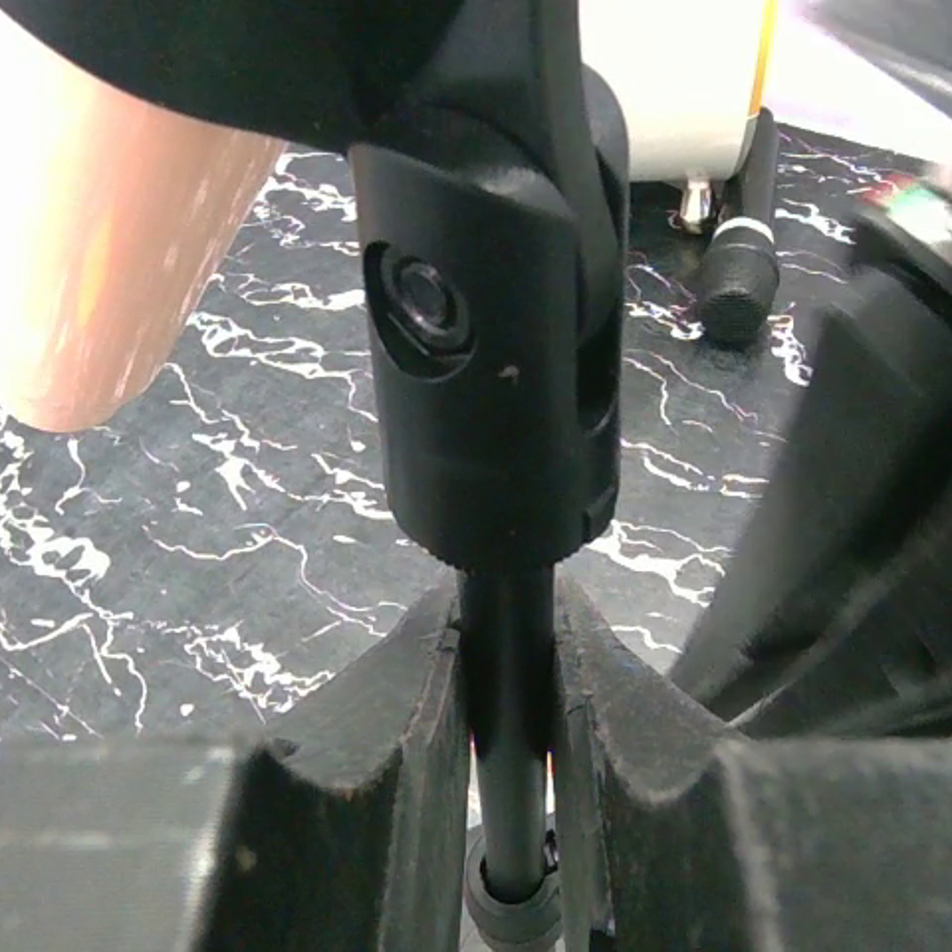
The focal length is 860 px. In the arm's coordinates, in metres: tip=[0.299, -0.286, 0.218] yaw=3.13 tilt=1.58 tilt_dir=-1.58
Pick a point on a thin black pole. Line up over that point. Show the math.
Thin black pole: pixel (506, 605)
Where the gripper would land: (539, 904)
Gap right in the picture: about 0.002 m
Gap up in the picture: about -0.030 m (measured in the arm's xy plane; from this camera angle, the point appears above the landing spot)
Picture right, in the arm's axes = (cos(yaw), sin(yaw)) = (cos(3.13), sin(3.13)) = (-1.000, 0.012)
Picture up, in the arm's axes = (-sin(yaw), cos(yaw)) = (-0.012, -1.000)
Move = gap right * picture right + gap up * picture up = 0.002 * (-1.000, 0.012) + (-0.030) * (-0.012, -1.000) = (-0.002, 0.030) m
Target = tip + move = (0.299, -0.286) + (-0.002, 0.030) = (0.297, -0.256) m
Length of the move = sqrt((-0.002)^2 + 0.030^2) = 0.030 m
Lined up before the move (within 0.02 m)? 0.030 >= 0.02, so no
